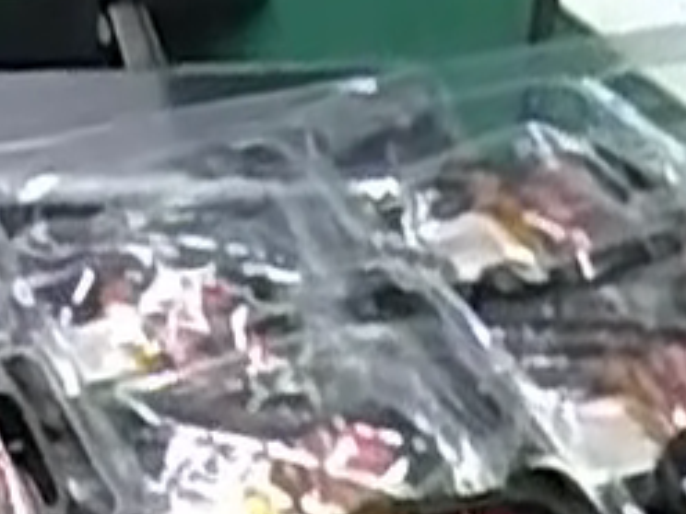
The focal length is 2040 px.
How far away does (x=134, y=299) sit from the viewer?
31.0cm

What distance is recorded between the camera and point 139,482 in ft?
0.874

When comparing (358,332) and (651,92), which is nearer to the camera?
(358,332)

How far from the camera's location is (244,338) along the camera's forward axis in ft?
1.000

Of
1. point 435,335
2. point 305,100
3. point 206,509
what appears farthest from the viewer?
point 305,100

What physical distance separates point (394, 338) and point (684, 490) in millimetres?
54

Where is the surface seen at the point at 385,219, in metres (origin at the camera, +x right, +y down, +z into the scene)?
(0.007, -0.006, 0.331)

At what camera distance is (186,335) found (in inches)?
12.02

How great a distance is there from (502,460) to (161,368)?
0.184 ft

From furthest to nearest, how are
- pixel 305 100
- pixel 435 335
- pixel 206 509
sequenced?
1. pixel 305 100
2. pixel 435 335
3. pixel 206 509

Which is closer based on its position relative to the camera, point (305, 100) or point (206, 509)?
point (206, 509)

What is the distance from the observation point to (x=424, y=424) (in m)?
0.283

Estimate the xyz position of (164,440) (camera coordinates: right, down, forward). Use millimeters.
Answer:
(-24, 25, 278)

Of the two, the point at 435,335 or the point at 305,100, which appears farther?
the point at 305,100

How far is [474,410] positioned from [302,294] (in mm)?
39

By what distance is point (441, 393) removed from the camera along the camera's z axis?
29.1cm

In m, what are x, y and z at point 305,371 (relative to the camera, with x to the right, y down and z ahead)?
(-0.005, 0.017, 0.295)

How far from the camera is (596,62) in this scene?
37.5 cm

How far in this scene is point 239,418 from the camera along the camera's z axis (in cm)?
27.8

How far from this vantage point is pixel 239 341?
0.999 ft

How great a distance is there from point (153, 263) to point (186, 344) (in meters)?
0.016
